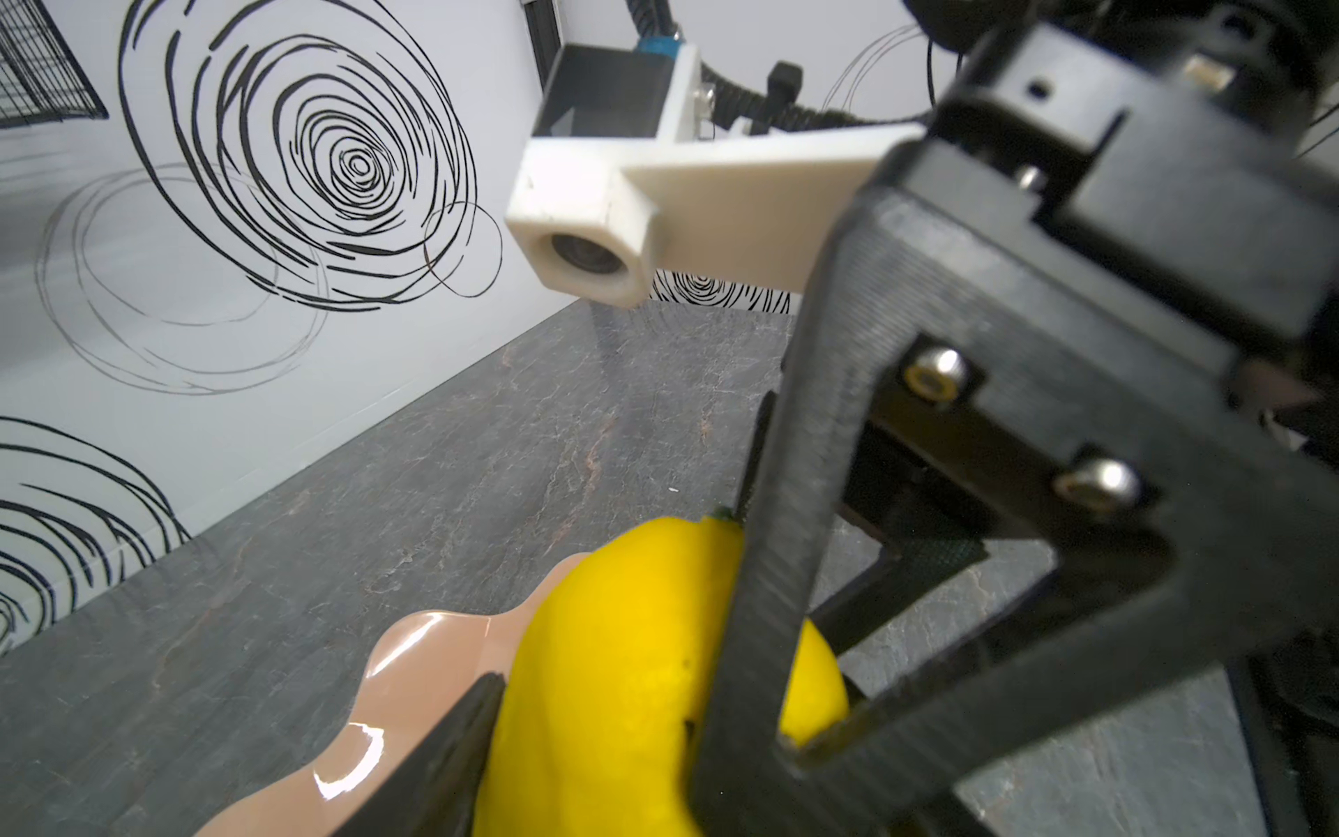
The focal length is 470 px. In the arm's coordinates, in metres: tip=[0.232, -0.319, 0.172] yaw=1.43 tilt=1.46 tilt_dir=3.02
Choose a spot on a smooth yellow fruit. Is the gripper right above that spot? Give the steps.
Smooth yellow fruit: at (616, 658)
Where the gripper would land: (661, 696)
Gap right in the picture ≈ -0.002 m
Gap up in the picture ≈ -0.010 m (measured in the arm's xy plane; from this camera angle, the point appears above the landing spot)
Picture right, in the arm's axes = (cos(yaw), sin(yaw)) = (cos(1.43), sin(1.43)) = (0.140, 0.990)
Picture up, in the arm's axes = (-sin(yaw), cos(yaw)) = (-0.990, 0.140)
Move = gap right × picture right + gap up × picture up = -0.002 × (0.140, 0.990) + (-0.010) × (-0.990, 0.140) = (0.010, -0.003) m
Target = tip + move = (0.232, -0.319) + (0.010, -0.003) = (0.242, -0.322) m
Length of the move = √(0.010² + (-0.003)²) = 0.010 m
Lined up (within 0.02 m)? 0.010 < 0.02, so yes
